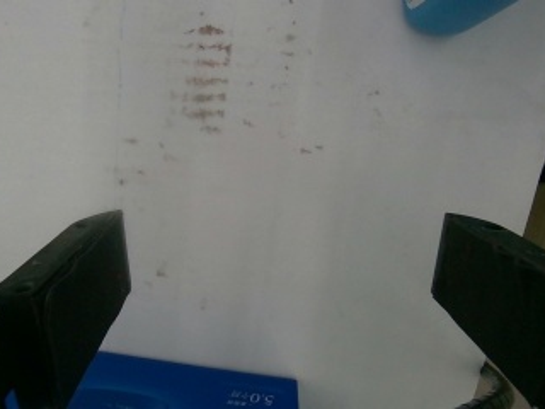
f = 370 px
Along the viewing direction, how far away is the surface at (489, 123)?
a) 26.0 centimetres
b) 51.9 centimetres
a)
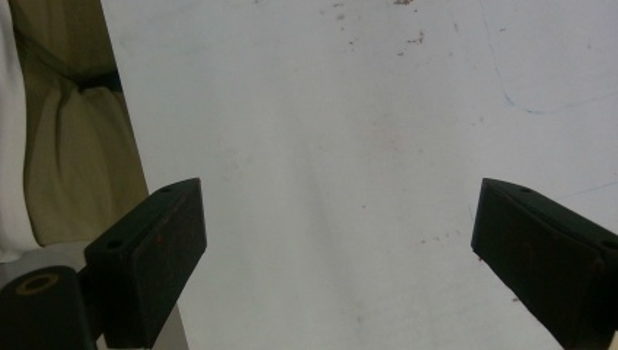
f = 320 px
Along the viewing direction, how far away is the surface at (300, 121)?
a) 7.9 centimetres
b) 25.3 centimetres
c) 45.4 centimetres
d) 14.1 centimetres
b)
